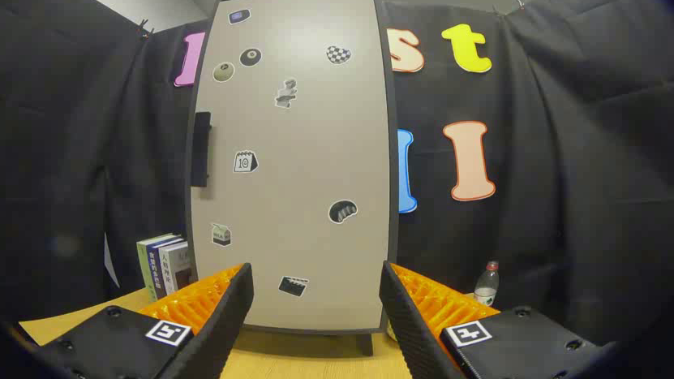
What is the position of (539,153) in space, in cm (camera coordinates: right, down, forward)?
(74.6, -12.3, 75.8)

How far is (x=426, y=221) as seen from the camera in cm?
84.4

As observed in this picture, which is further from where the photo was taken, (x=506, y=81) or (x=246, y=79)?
(x=506, y=81)

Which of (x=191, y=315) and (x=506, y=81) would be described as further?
(x=506, y=81)

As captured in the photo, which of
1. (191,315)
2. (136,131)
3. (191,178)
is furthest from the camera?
(136,131)

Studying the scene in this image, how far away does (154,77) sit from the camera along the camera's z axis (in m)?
0.937

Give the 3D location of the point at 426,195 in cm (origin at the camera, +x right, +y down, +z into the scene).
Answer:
(29.4, 2.6, 84.4)

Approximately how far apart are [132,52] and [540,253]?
2107 millimetres

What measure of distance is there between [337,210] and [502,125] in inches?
29.34

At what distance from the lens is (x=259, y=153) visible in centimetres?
44.0

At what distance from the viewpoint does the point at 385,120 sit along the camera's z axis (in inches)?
17.18

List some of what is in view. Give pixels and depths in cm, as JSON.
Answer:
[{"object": "shoe cabinet", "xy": [298, 161], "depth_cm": 44.1}, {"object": "dark handle", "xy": [201, 149], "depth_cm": 41.7}, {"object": "small plastic bottle", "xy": [486, 282], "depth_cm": 65.3}]

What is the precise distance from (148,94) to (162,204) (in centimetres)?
59.5

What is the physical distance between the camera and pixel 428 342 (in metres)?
0.078

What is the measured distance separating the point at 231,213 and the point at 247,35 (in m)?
0.408

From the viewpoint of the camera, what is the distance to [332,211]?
44.4cm

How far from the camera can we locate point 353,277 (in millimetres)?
446

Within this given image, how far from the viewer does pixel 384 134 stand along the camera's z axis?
0.437 meters
